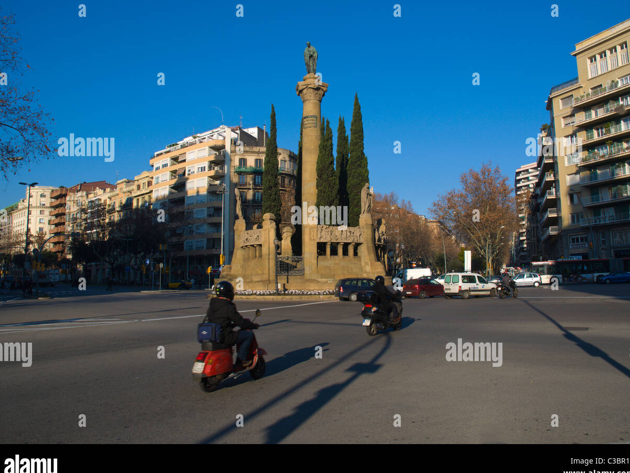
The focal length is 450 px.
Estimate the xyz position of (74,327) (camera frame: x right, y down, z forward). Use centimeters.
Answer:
(-765, 288, 1424)

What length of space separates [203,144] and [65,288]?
30.5 metres

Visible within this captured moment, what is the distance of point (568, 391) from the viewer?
563 cm

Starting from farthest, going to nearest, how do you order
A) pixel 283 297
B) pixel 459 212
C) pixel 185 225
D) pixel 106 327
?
1. pixel 185 225
2. pixel 459 212
3. pixel 283 297
4. pixel 106 327

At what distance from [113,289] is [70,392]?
190ft

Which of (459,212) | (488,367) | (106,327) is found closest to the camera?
(488,367)

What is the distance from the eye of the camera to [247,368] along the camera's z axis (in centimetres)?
652

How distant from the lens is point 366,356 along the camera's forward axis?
336 inches

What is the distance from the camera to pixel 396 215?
66486 millimetres

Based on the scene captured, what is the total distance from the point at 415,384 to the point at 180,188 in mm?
77203

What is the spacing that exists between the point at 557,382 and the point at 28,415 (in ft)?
21.8

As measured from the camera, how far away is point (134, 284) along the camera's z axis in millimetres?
75590

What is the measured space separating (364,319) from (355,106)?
3142 cm

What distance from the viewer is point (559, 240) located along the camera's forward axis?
199ft

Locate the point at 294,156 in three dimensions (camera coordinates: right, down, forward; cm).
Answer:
(-352, -1362, 7618)

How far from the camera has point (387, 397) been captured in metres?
5.59

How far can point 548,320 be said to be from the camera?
547 inches

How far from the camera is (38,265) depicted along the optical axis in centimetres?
4273

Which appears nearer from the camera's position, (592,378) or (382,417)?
(382,417)

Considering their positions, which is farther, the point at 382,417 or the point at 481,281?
the point at 481,281

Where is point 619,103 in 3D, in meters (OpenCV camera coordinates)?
(33.72, -14.73, 49.27)

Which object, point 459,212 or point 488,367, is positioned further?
point 459,212

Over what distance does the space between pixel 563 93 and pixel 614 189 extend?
14.2m
